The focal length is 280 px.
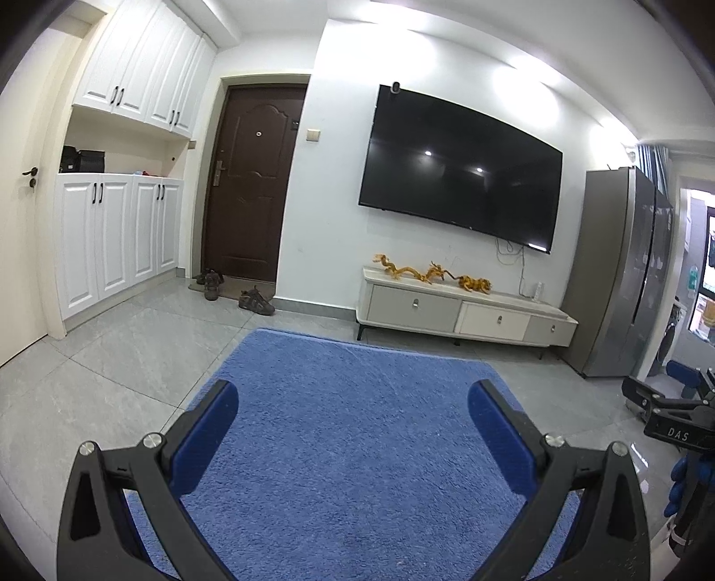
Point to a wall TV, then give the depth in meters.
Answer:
(461, 165), 1.593 meters

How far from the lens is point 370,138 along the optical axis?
5.059ft

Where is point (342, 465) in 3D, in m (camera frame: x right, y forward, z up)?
(-0.014, 0.310, -0.213)

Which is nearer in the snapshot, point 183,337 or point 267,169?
point 183,337

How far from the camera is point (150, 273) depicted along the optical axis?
6.050 ft

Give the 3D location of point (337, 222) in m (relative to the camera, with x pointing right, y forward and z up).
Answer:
(-0.112, 1.795, 0.531)

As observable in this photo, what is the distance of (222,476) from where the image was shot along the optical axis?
0.816 feet

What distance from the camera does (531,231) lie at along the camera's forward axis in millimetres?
1723

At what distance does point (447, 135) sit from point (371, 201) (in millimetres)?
722

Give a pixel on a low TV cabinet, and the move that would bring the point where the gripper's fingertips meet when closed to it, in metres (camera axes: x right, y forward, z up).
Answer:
(465,308), offset (0.724, 1.548, -0.010)

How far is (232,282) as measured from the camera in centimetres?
239.0

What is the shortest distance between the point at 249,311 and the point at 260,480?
5.657ft

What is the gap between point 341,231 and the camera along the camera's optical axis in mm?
1815

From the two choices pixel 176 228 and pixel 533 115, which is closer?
pixel 533 115

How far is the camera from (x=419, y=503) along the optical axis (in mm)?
262

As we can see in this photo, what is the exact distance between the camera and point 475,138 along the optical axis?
5.003ft

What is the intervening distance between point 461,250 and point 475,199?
38.1cm

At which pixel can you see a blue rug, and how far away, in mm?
(349, 447), 343 mm

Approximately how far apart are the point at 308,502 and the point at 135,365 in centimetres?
124.9

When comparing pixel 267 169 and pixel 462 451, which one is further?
pixel 267 169
